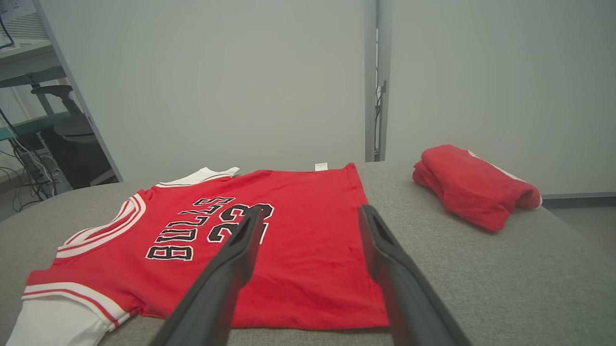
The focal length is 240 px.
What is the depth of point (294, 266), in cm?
25.6
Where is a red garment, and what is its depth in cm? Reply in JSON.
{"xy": [480, 191], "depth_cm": 28.8}
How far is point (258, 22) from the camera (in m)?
0.652
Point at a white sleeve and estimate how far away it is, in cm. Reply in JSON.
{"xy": [58, 322], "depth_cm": 22.1}
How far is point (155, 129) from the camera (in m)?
0.828
